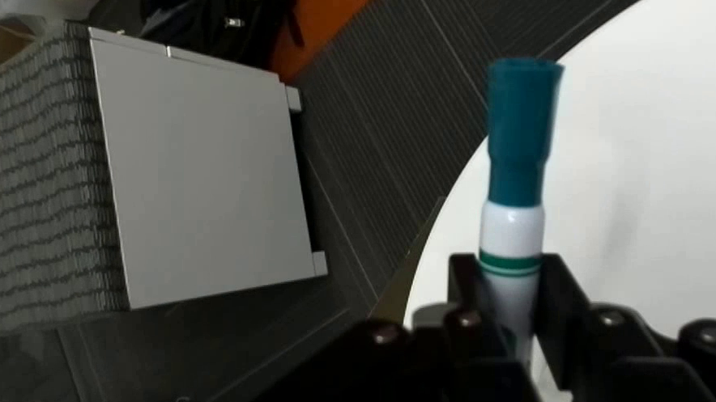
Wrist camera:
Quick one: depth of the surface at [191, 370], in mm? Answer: 1548 millimeters
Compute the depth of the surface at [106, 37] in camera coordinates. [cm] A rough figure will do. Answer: 100 centimeters
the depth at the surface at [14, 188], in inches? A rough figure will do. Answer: 41 inches
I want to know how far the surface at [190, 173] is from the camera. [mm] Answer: 1077 millimeters
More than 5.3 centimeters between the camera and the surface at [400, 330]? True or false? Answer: true
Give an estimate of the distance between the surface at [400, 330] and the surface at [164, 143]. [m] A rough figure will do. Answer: 0.99 meters
